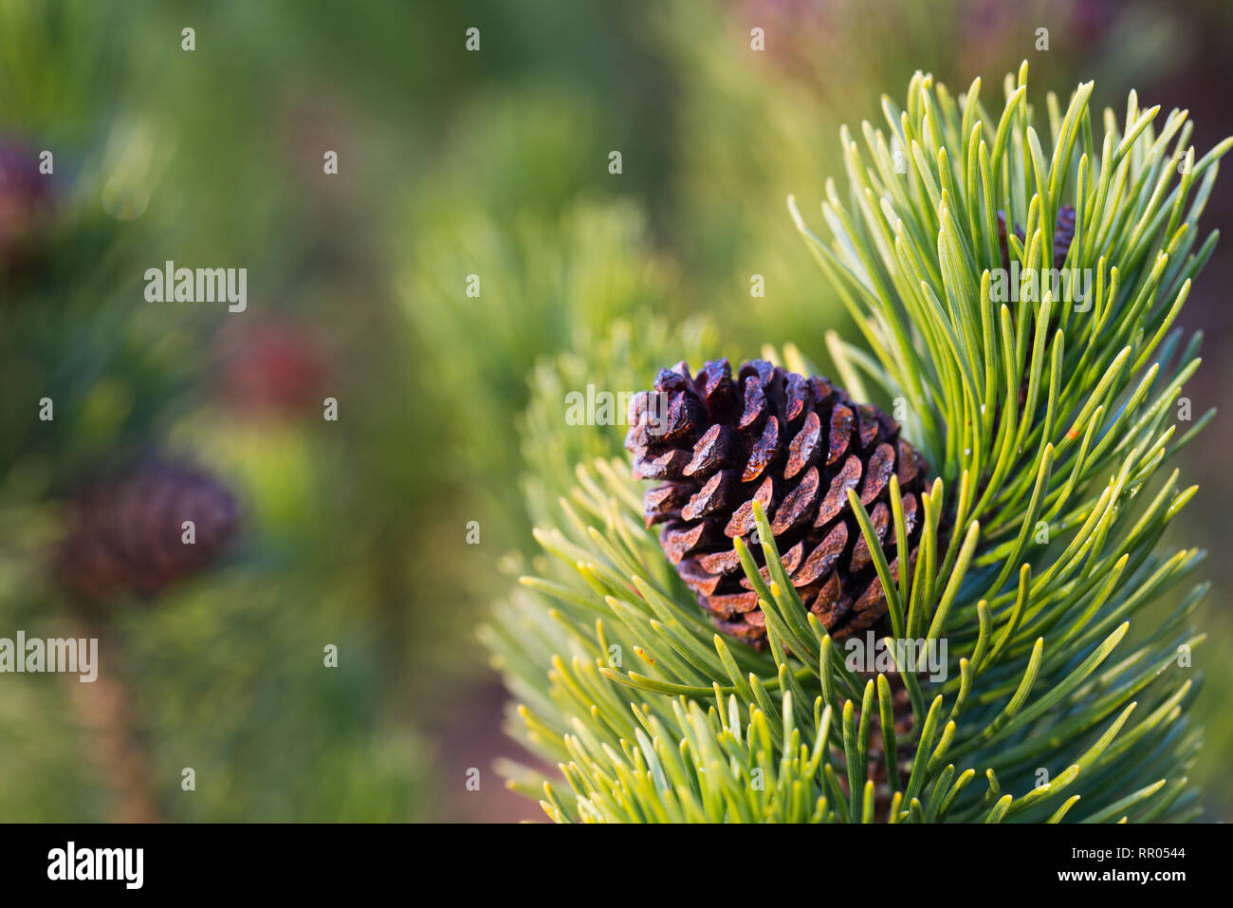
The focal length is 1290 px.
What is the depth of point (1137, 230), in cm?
16.1
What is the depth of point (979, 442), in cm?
16.3
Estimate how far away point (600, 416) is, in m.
0.217
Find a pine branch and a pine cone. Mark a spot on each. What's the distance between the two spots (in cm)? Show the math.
Pine branch: pixel (989, 513), depth ≈ 17.3 cm
Pine cone: pixel (781, 475), depth ≈ 16.2 cm
Gap across the image ≈ 3.0 cm
Depth gap = 17.3 - 16.2 = 1.1 cm
Total distance = sqrt(gap across the image^2 + depth gap^2) = sqrt(3.0^2 + 1.1^2) = 3.2 cm
